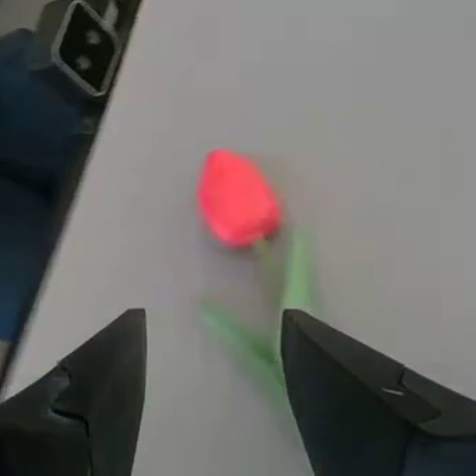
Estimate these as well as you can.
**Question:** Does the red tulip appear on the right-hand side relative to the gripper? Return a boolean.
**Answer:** true

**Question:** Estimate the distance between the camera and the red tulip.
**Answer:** 7.7in

